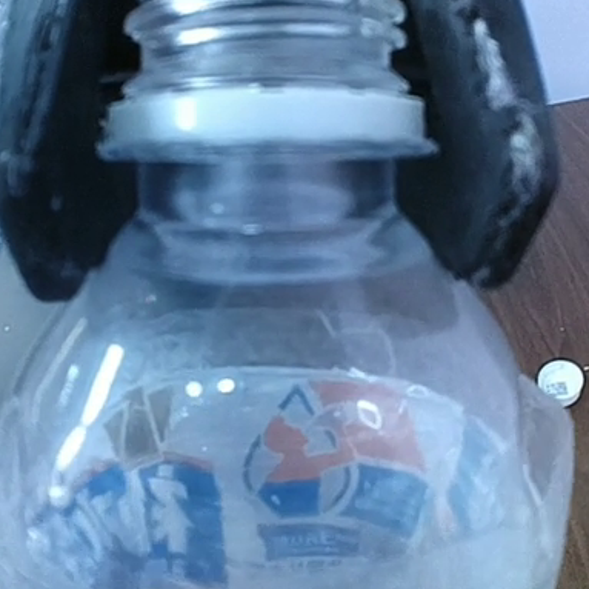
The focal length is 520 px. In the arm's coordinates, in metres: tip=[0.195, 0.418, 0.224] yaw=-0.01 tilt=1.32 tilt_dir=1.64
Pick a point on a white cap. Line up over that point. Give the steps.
White cap: at (559, 377)
Going straight down, the gripper lands: below the picture
Gap right in the picture ≈ 0.128 m
Gap up in the picture ≈ 0.155 m
Picture right, in the arm's axes = (cos(yaw), sin(yaw)) = (cos(-0.01), sin(-0.01)) = (1.000, -0.010)
Picture up, in the arm's axes = (-sin(yaw), cos(yaw)) = (0.010, 1.000)
Move = gap right * picture right + gap up * picture up = 0.128 * (1.000, -0.010) + 0.155 * (0.010, 1.000) = (0.130, 0.154) m
New position = tip + move = (0.195, 0.418) + (0.130, 0.154) = (0.325, 0.572) m
Distance to move = sqrt(0.130^2 + 0.154^2) = 0.202 m
Lined up to begin with (within 0.02 m)? 0.202 >= 0.02, so no
